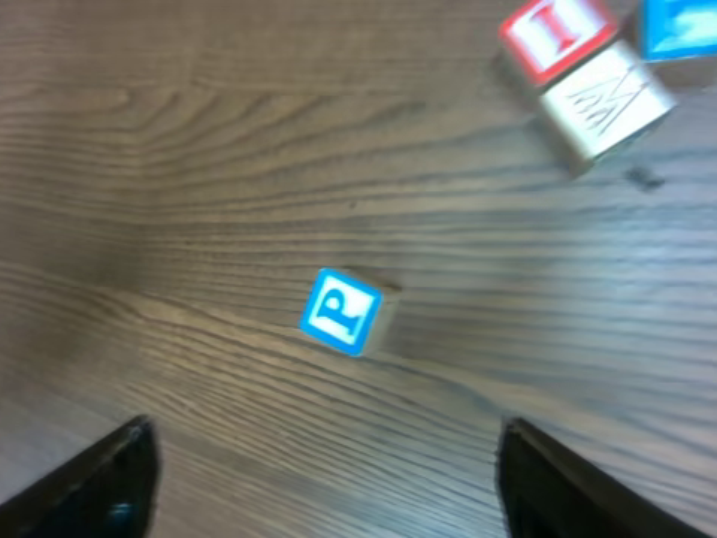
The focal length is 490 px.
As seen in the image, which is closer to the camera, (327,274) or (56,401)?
(327,274)

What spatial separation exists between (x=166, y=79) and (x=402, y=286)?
0.188 m

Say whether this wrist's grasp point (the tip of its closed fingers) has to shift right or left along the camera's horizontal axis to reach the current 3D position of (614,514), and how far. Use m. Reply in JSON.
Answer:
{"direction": "right", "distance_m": 0.038}

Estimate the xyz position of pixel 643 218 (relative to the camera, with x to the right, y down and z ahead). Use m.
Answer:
(0.112, -0.020, 0.198)

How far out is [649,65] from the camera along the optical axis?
17.4cm

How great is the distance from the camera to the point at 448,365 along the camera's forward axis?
8.70 inches

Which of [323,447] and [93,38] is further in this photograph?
[93,38]

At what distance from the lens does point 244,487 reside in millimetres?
254

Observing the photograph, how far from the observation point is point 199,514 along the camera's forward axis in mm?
262

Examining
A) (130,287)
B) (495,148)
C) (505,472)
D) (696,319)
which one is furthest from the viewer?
(130,287)

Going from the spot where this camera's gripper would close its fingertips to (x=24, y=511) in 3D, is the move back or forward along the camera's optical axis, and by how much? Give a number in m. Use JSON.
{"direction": "back", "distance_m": 0.038}

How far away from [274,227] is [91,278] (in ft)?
0.438

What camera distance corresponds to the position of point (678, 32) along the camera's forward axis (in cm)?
16.9

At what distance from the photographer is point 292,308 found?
0.812ft

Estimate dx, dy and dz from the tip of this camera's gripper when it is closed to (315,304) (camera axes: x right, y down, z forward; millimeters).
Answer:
(-12, -19, 114)

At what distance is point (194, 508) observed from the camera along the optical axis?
0.864ft

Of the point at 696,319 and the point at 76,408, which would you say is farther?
the point at 76,408

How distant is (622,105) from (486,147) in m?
0.057

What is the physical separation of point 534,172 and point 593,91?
42mm

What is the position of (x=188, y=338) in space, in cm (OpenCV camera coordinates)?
(-9.6, 3.9, 26.8)

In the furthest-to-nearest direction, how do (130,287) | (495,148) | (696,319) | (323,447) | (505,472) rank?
(130,287) > (323,447) > (495,148) > (696,319) > (505,472)

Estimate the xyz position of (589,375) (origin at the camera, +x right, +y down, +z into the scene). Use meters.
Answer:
(0.093, 0.043, 0.203)

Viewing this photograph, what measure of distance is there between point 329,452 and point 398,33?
0.206 meters

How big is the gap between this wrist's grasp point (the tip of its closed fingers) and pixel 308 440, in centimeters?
15.7

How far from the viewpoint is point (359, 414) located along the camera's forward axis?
234 mm

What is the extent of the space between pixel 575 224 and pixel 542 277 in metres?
0.025

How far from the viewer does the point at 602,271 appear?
0.202m
